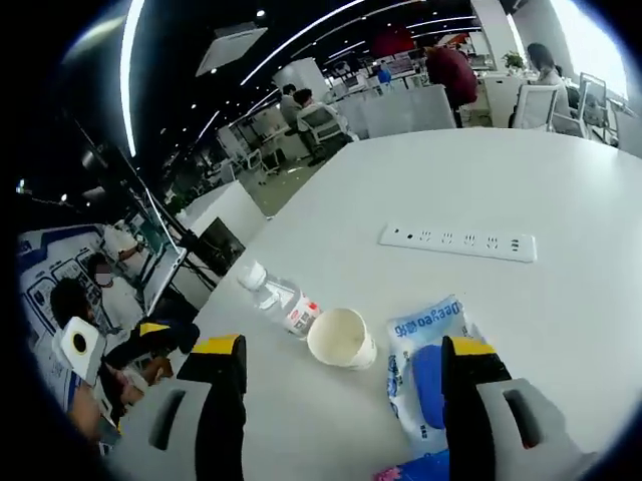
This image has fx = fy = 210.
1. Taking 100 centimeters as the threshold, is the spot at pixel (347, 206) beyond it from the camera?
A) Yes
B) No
B
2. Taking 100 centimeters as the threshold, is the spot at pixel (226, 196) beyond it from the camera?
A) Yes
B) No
A
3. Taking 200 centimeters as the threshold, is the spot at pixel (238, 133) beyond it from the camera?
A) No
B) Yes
B
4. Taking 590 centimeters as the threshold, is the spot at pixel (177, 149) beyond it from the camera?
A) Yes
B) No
B
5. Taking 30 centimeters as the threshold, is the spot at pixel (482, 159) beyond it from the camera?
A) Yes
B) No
A
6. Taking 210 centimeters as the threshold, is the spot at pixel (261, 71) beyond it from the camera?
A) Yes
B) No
A
